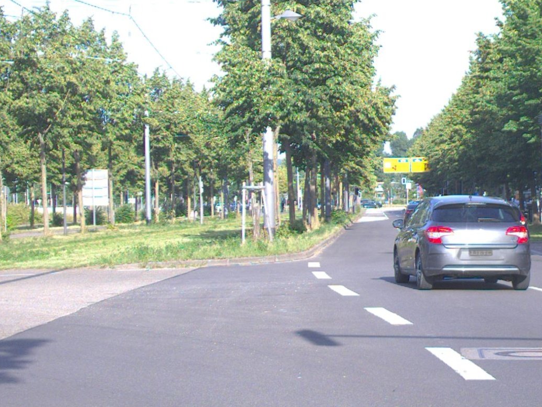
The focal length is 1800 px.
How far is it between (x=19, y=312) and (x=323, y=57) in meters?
35.0

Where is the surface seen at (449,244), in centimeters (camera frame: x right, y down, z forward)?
(266, 61, 2667)

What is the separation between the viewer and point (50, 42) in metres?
69.6

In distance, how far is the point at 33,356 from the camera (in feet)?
55.8

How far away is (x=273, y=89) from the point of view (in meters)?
47.9

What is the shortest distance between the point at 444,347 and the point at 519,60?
6121 centimetres

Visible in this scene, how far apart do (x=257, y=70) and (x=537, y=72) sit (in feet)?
67.1

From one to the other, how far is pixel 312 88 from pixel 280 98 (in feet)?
30.4

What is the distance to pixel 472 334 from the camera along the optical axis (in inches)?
755

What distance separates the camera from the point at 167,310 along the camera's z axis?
2316 cm

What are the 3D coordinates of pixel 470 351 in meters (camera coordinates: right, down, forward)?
(1.94, 1.43, 17.44)

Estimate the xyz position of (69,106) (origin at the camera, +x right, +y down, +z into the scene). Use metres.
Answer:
(-8.79, -4.18, 79.17)

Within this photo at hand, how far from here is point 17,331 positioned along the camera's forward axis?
1974 cm

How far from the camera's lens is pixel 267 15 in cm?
5765

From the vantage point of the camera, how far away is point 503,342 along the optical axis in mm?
18308

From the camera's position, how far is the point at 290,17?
5676 cm
